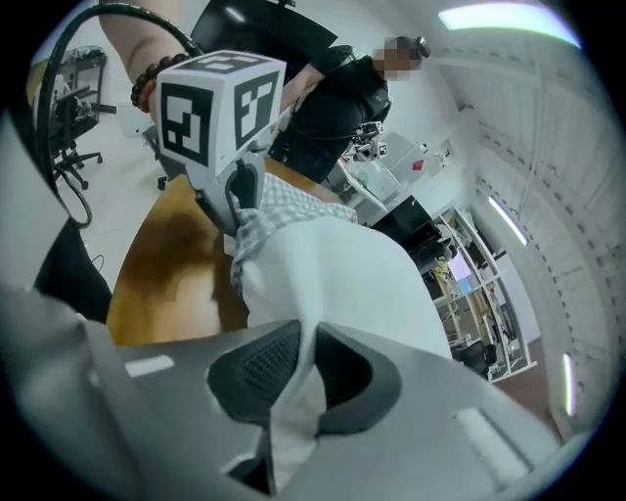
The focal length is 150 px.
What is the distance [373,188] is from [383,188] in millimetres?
118

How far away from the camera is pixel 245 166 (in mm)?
183

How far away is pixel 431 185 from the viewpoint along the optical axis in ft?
7.30

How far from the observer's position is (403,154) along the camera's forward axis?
1405 millimetres

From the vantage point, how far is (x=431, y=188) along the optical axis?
7.508 feet

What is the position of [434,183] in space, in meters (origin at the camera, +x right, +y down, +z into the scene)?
(2.297, -1.240, 2.186)

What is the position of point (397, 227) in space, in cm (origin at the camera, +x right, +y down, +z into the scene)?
(80.7, -20.8, 128.7)

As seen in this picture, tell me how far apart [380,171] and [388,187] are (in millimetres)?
215

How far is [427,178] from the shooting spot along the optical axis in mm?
2087

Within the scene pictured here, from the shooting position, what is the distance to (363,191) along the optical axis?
3.760 feet

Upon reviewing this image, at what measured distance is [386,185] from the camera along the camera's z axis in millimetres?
1234

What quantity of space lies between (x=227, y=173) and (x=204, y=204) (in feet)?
0.15

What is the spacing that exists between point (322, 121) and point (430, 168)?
2496 mm

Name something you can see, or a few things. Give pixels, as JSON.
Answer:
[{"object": "white pillow", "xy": [333, 284]}]

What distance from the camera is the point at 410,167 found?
1537mm
